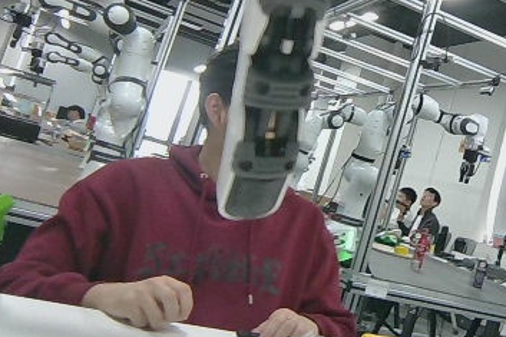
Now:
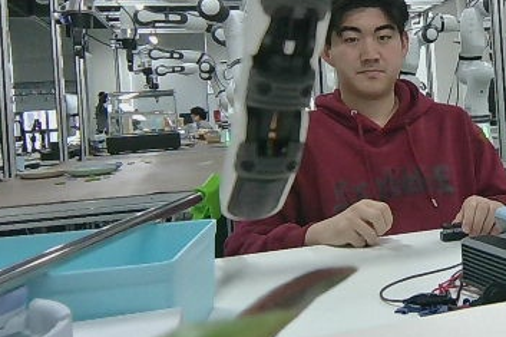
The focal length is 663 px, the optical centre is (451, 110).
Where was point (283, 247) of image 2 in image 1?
[54, 299]
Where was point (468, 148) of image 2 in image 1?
[309, 251]
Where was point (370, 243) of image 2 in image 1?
[152, 326]
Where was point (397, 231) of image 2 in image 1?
[192, 321]
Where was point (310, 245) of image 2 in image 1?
[84, 307]
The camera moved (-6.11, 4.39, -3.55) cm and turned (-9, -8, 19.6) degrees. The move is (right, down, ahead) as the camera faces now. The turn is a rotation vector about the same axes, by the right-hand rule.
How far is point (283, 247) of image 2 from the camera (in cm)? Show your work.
Same point in image 1: (54, 299)
Lens distortion: small
With the camera's turn undone = (54, 299) rotated by (9, 8, -19.6) degrees = (242, 278)
Parallax in x = 242 − 283 = -41 px
Pixels from centre = 242 − 451 = -209 px
Depth = (focal length × move right − pixels from centre × move ahead) / parallax = (663 × (-6.11) − (-209) × (-3.55)) / (-41) = (-4050.93 − 741.95) / (-41) = -4792.88 / (-41) = 116.9 cm
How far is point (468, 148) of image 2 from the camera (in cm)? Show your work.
Same point in image 1: (309, 251)
Lens distortion: small
With the camera's turn undone = (309, 251) rotated by (9, 8, -19.6) degrees = (440, 168)
Parallax in x = 440 − 468 = -28 px
Pixels from centre = 440 − 451 = -11 px
Depth = (focal length × move right − pixels from centre × move ahead) / parallax = (663 × (-6.11) − (-11) × (-3.55)) / (-28) = (-4050.93 − 39.05) / (-28) = -4089.98 / (-28) = 146.1 cm
